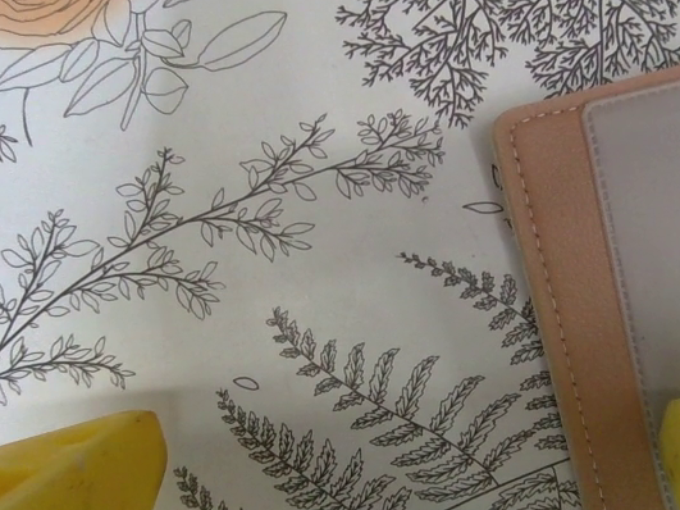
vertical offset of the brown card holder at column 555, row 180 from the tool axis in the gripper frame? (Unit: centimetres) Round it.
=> up: 4 centimetres
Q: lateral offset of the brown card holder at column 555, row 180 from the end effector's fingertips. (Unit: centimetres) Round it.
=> right: 3 centimetres
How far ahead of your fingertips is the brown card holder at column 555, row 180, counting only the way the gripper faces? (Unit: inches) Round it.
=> 1 inch
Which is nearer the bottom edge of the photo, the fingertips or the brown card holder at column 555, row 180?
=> the fingertips
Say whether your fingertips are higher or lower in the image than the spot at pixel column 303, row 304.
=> lower
